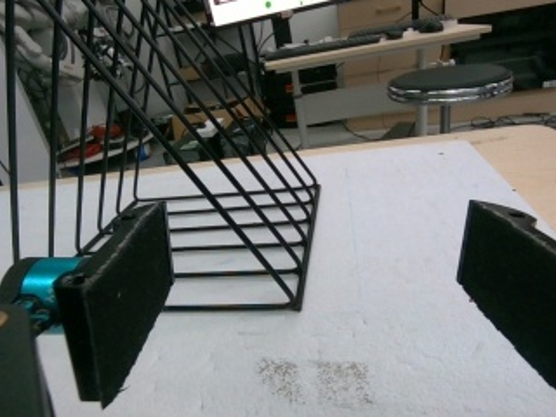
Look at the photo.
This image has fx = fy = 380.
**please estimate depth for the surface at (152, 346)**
The surface at (152, 346) sits 0.20m from the camera.

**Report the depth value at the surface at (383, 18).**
The distance from the camera to the surface at (383, 18) is 2.28m.

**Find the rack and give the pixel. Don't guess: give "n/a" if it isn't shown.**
(169, 174)

